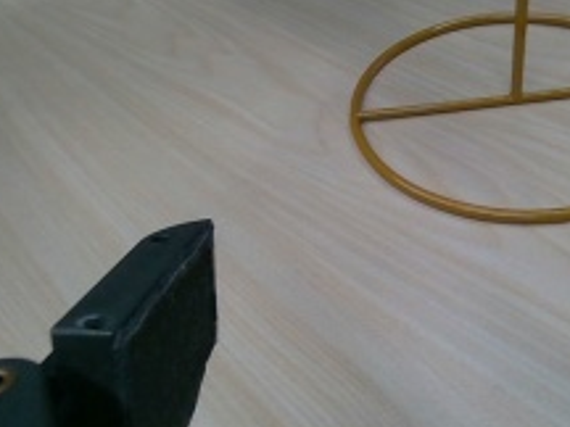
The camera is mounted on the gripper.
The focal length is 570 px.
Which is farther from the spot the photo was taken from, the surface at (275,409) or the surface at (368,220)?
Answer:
The surface at (368,220).
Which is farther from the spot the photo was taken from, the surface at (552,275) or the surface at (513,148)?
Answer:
The surface at (513,148).
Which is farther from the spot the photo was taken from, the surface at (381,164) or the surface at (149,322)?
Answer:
The surface at (381,164).
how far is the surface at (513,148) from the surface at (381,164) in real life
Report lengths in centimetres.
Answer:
6.0 centimetres.
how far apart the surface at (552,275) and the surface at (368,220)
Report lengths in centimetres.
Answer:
7.5 centimetres.
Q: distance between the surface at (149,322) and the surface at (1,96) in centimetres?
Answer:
33.8 centimetres.
